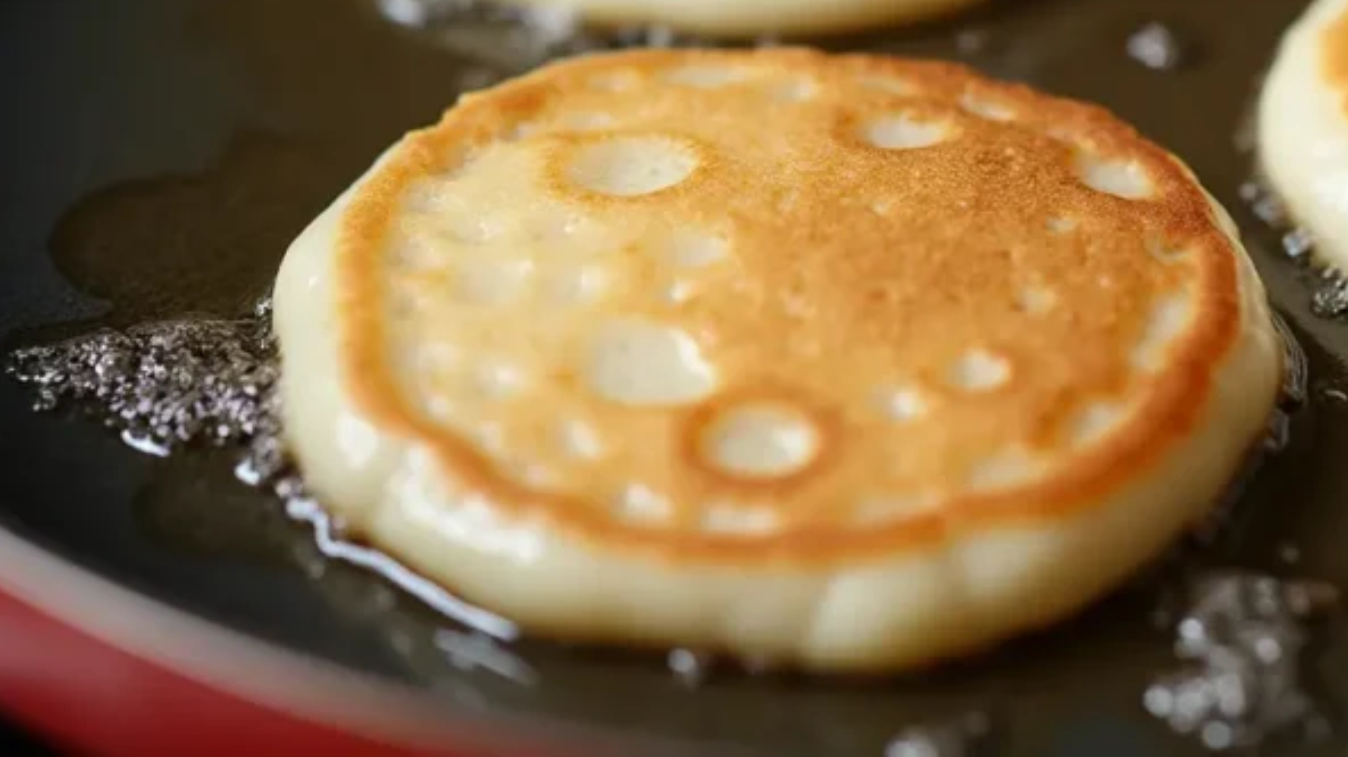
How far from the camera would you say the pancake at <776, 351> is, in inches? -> ~13.6 inches
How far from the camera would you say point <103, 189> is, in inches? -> ~15.4 inches
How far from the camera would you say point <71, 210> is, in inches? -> ~15.3 inches
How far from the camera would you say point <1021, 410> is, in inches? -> ~13.4 inches
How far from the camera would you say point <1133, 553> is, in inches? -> ~13.4 inches
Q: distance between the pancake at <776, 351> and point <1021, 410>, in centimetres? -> ~2.2 centimetres
